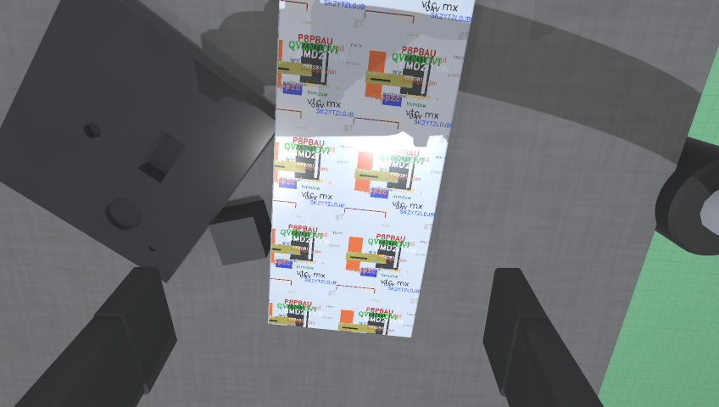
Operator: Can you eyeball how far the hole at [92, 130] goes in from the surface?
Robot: roughly 9mm
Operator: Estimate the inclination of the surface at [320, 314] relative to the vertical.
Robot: roughly 90°
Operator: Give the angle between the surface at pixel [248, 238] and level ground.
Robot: roughly 0°
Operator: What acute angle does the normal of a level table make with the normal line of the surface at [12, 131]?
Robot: roughly 0°
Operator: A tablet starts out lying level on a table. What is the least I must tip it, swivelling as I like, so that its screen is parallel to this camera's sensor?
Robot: roughly 21°
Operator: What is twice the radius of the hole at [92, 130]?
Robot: roughly 13mm
